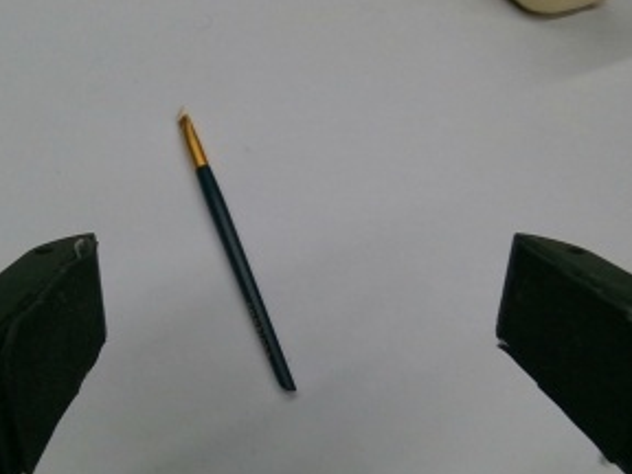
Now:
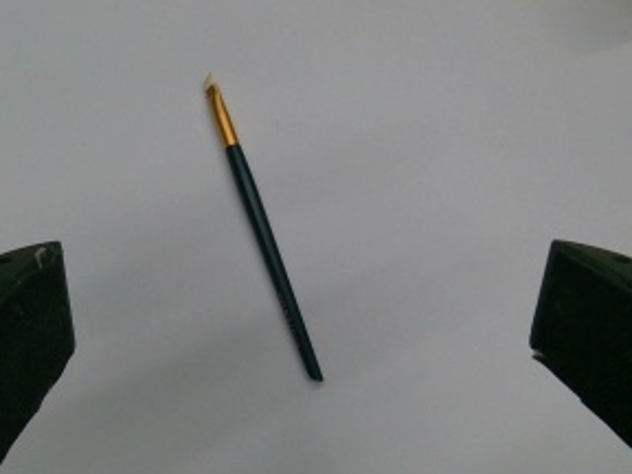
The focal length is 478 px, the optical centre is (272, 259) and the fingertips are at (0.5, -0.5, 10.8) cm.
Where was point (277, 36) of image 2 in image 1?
[246, 74]
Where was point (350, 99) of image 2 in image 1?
[317, 125]
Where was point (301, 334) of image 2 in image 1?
[271, 344]
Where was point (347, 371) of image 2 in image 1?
[322, 380]
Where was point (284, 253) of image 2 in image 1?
[253, 264]
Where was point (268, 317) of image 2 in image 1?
[237, 326]
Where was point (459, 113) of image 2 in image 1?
[423, 134]
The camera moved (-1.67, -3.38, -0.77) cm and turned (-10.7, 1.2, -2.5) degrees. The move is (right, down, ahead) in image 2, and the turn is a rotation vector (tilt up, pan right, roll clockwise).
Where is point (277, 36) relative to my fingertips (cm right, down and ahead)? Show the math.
In image 1: (246, 74)
Lens distortion: small
Corrected for the turn = (246, 74) rotated by (10.7, -1.2, 2.5) degrees = (244, -40)
Parallax in y = -40 - 36 = -76 px
Pixels from centre = -40 - 259 = -299 px
Depth = (focal length * move down - pixels from centre * move ahead) / parallax = (478 * (-3.38) - (-299) * (-0.77)) / (-76) = (-1615.64 - 230.23) / (-76) = -1845.87 / (-76) = 24.3 cm
Right of the camera = (x - centre x) * depth / focal length = (277 - 272) * 24.3 / 478 = 0.3 cm
Down from the camera = (y - centre y) * depth / focal length = (36 - 259) * 24.3 / 478 = -11.3 cm
From the fingertips = (right, down, depth) - fingertips = (0.3, -11.3, 24.3) - (0.5, -0.5, 10.8) = (-0.2, -10.8, 13.5) cm
If I closed now, would that point be between the fingertips? no
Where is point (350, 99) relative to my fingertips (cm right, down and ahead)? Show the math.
In image 1: (317, 125)
Lens distortion: small
Corrected for the turn = (317, 125) rotated by (10.7, -1.2, 2.5) degrees = (318, 25)
Parallax in y = 25 - 99 = -74 px
Pixels from centre = 25 - 259 = -234 px
Depth = (focal length * move down - pixels from centre * move ahead) / parallax = (478 * (-3.38) - (-234) * (-0.77)) / (-74) = (-1615.64 - 180.18) / (-74) = -1795.82 / (-74) = 24.3 cm
Right of the camera = (x - centre x) * depth / focal length = (350 - 272) * 24.3 / 478 = 4.0 cm
Down from the camera = (y - centre y) * depth / focal length = (99 - 259) * 24.3 / 478 = -8.1 cm
From the fingertips = (right, down, depth) - fingertips = (4.0, -8.1, 24.3) - (0.5, -0.5, 10.8) = (3.5, -7.6, 13.5) cm
If I closed now, would that point be between the fingertips? no
